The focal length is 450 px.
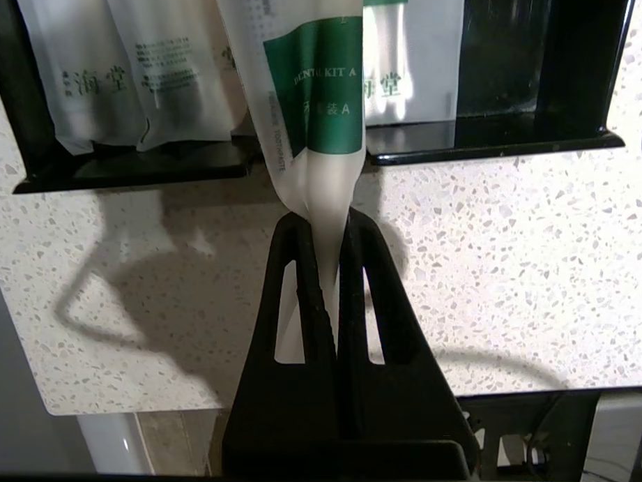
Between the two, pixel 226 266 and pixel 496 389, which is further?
pixel 496 389

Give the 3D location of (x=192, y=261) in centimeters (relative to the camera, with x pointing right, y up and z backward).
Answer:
(-6.5, -1.0, -22.6)

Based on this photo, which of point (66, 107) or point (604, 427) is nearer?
point (66, 107)

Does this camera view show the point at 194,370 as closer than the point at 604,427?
Yes

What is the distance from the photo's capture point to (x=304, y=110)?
4.59 inches

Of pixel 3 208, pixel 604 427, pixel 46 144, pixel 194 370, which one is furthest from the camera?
pixel 604 427

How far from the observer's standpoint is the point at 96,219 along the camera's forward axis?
214 millimetres

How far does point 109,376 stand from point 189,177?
0.519 ft

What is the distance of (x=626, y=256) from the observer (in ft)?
0.777

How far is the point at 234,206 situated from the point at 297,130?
0.339ft

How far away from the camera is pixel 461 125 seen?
0.596ft

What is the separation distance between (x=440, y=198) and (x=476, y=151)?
6.3 cm

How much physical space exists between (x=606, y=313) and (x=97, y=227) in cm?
26.7

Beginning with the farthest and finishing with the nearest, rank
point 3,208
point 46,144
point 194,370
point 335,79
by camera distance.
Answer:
point 194,370
point 3,208
point 46,144
point 335,79

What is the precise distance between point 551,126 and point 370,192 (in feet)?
0.255

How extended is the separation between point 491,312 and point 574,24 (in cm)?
13.9

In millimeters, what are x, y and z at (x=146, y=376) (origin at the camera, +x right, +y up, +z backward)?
(-101, -78, -253)

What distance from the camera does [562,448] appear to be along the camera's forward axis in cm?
47.2

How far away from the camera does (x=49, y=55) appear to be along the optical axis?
160mm

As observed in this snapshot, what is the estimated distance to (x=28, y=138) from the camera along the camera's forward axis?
0.506 ft

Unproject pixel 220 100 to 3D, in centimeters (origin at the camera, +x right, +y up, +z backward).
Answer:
(-4.0, 5.6, -17.8)

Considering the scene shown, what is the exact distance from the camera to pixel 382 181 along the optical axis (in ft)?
0.705

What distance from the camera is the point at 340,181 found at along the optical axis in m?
0.119
